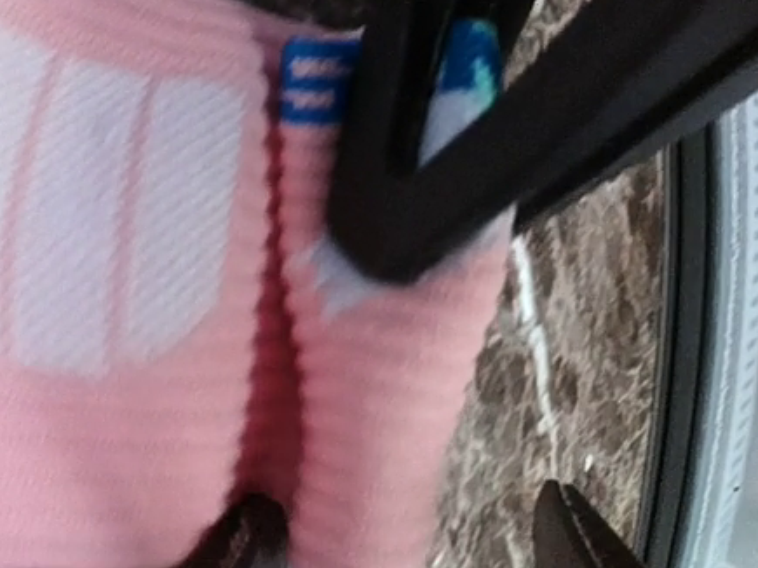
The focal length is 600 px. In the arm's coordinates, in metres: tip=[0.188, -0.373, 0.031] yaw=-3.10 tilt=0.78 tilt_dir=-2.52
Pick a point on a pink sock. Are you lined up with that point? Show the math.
Pink sock: at (385, 351)
Spot straight below the gripper: (345, 478)
Error right in the image ≈ -0.011 m, ignoring height (the point only appears right of the landing spot because of the viewpoint)
Error up in the image ≈ 0.033 m
Image right, in the arm's axes = (cos(yaw), sin(yaw)) = (cos(-3.10), sin(-3.10)) = (-0.999, -0.042)
Image up, in the arm's axes = (-sin(yaw), cos(yaw)) = (0.042, -0.999)
Move = error right · image right + error up · image up = -0.011 · (-0.999, -0.042) + 0.033 · (0.042, -0.999) = (0.012, -0.033) m
Target = tip + move = (0.188, -0.373) + (0.012, -0.033) = (0.200, -0.406) m
Length of the move = √(0.012² + (-0.033)²) = 0.035 m
Lined up (within 0.02 m)? 0.035 ≥ 0.02, so no
